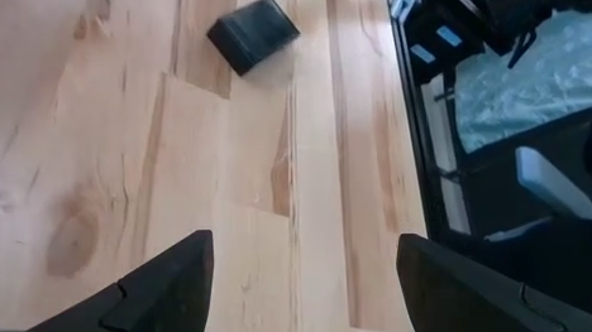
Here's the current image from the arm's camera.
How far away does point <531, 139> sit from the point where this was shot?
A) 2.04 m
B) 1.25 m
C) 0.77 m
A)
checking depth order, point <409, 28> or point <310, 83> nearer the camera?
A) point <310, 83>
B) point <409, 28>
A)
Point <272, 229> is how far from the camera?
A) 0.44 m
B) 0.23 m
B)
Compute the depth of point <530, 125> in camera coordinates.
A) 4.17 m
B) 2.07 m
B)
Depth of point <579, 29> from the viewer?
A) 4.08 m
B) 2.10 m
B)
